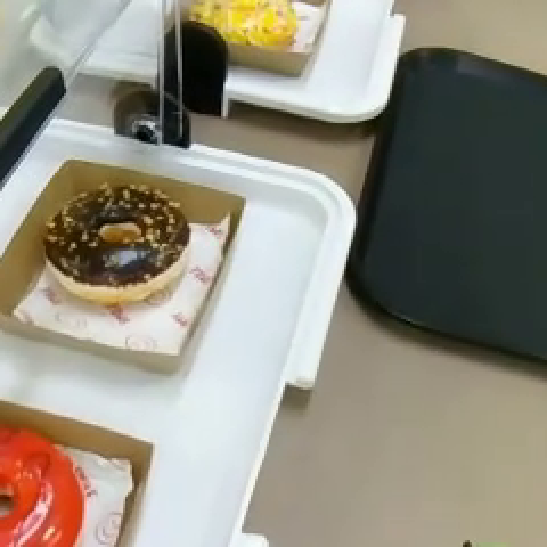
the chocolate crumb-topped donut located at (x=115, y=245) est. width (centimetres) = 9.0
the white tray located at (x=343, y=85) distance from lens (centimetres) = 67.3
